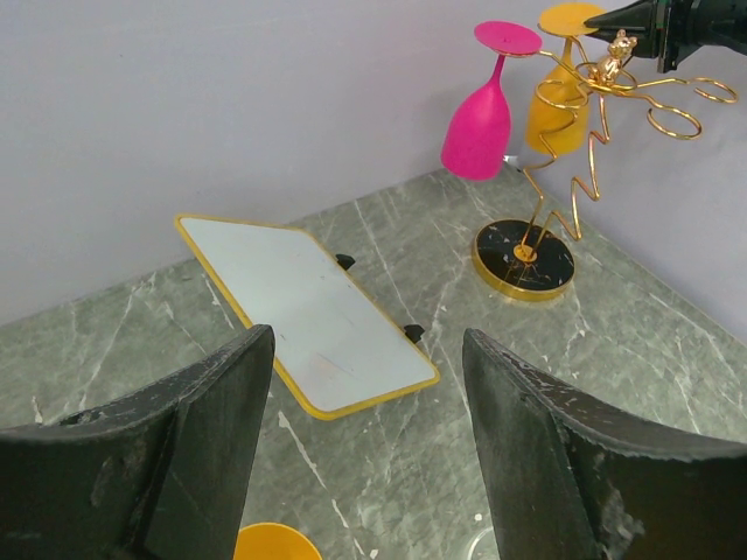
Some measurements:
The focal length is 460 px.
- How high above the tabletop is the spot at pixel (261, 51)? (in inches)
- about 10.4 inches
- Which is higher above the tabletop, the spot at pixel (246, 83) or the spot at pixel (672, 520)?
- the spot at pixel (672, 520)
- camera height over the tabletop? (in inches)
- about 19.4 inches
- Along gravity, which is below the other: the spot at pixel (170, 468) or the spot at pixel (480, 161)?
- the spot at pixel (480, 161)
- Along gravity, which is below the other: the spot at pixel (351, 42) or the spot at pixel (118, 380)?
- the spot at pixel (118, 380)
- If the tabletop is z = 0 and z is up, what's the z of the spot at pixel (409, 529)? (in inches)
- about 0.0 inches
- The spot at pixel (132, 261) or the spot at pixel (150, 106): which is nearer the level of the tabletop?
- the spot at pixel (132, 261)
